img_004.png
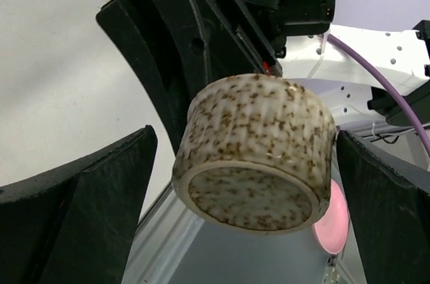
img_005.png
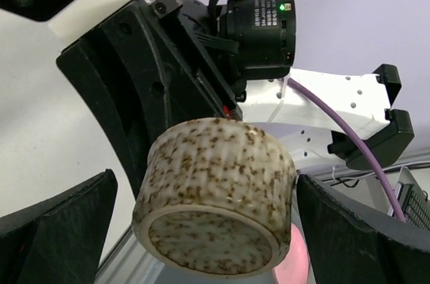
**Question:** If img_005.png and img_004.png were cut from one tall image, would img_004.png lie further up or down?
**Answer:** down

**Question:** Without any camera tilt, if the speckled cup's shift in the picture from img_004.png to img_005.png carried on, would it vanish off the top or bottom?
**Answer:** bottom

